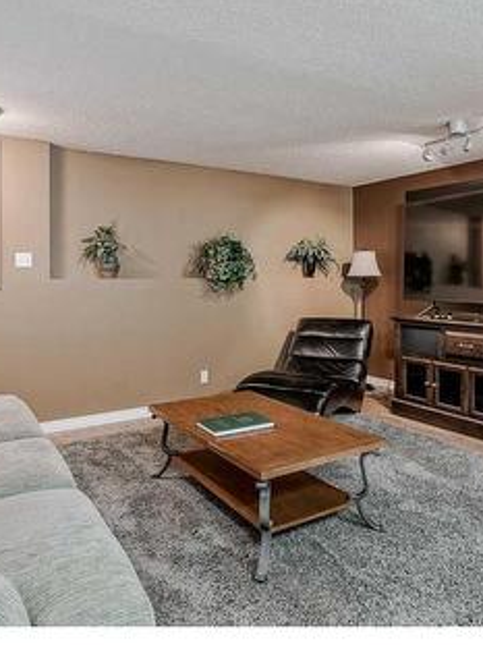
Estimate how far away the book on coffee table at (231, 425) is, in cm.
257.4
